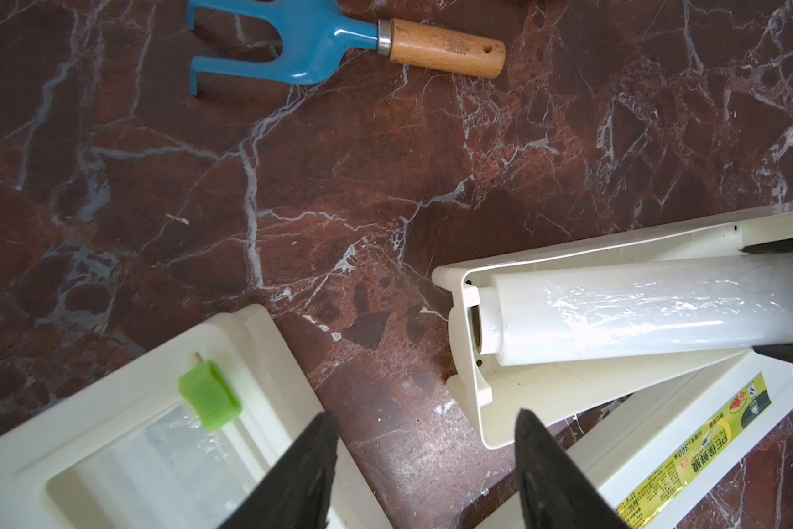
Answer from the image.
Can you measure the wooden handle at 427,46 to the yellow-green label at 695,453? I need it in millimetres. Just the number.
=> 351
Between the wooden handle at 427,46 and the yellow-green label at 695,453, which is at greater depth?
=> yellow-green label
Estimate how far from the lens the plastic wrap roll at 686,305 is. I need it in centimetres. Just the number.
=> 17.3
